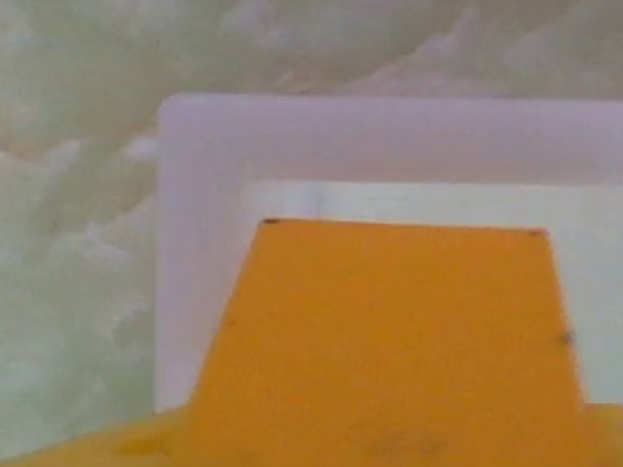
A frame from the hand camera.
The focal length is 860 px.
Looking through the camera, the orange-yellow lego at (393, 343) is about 83 mm away.
A straight line from the spot at pixel (393, 86) to the orange-yellow lego at (393, 343) would be 103 mm long.
The real-world distance between the spot at pixel (314, 237) and the spot at pixel (316, 77) is approximately 86 mm.
The spot at pixel (145, 126) has a depth from the camera of 185 mm.
A string stretched from the spot at pixel (229, 69) to the spot at pixel (5, 121) would measure 50 mm.
